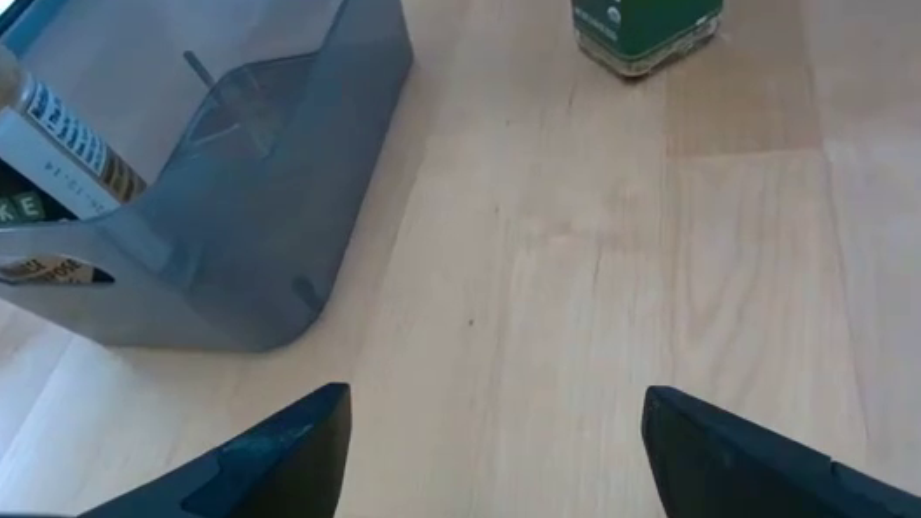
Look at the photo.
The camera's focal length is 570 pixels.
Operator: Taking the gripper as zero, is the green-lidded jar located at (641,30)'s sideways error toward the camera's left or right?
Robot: right
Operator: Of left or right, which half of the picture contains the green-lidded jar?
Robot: right
